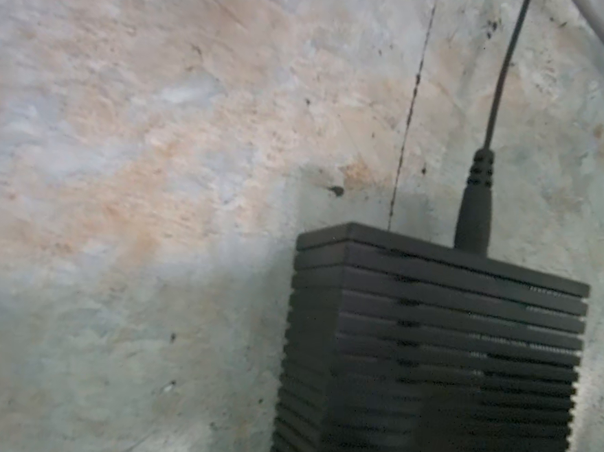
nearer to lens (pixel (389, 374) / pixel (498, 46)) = pixel (389, 374)
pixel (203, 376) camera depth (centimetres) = 9.8
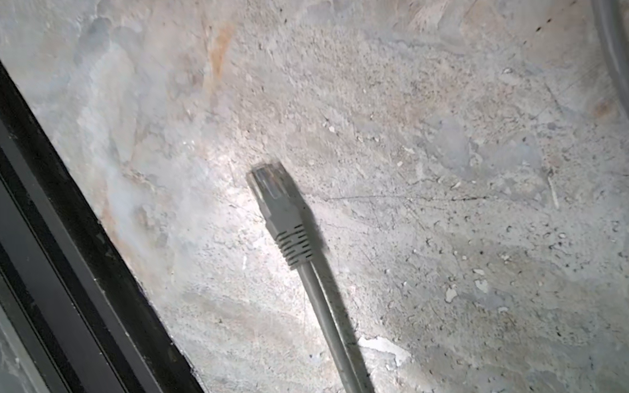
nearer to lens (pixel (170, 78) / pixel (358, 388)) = pixel (358, 388)
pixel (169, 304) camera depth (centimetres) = 19.0
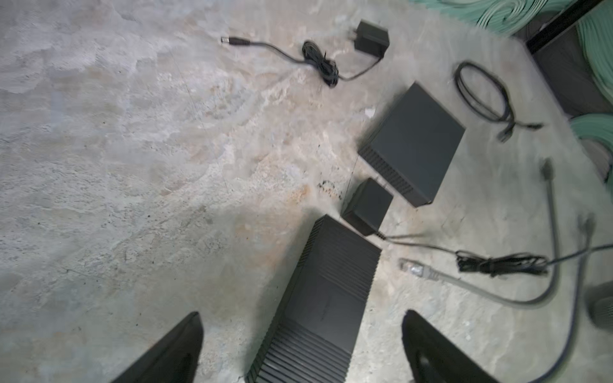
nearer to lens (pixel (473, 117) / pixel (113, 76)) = pixel (113, 76)
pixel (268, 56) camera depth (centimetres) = 28.7
